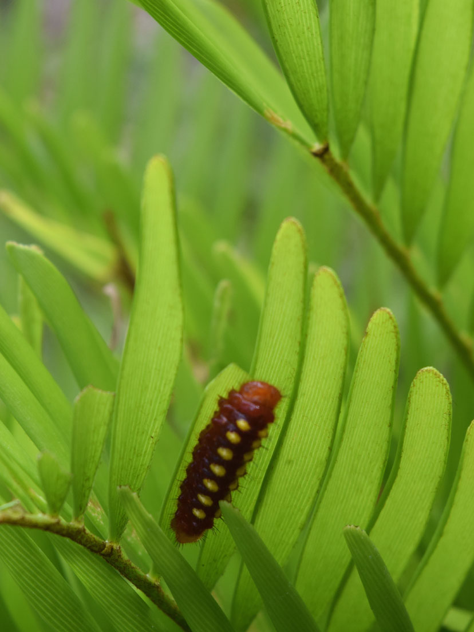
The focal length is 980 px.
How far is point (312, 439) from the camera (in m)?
0.13
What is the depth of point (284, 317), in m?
0.13
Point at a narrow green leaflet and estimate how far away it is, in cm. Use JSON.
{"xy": [146, 343], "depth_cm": 13.1}
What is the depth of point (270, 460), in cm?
13.6
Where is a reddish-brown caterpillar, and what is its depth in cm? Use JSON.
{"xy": [223, 456], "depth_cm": 13.6}
